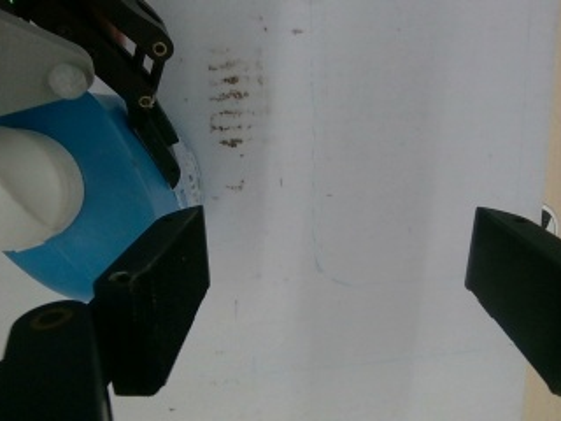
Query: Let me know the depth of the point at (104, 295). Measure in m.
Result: 0.067 meters
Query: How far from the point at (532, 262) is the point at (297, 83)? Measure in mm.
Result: 238 millimeters
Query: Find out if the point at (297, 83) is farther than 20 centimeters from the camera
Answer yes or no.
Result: Yes
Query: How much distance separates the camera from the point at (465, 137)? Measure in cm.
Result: 30.3 centimeters
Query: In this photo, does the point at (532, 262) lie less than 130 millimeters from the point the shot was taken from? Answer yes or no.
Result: Yes
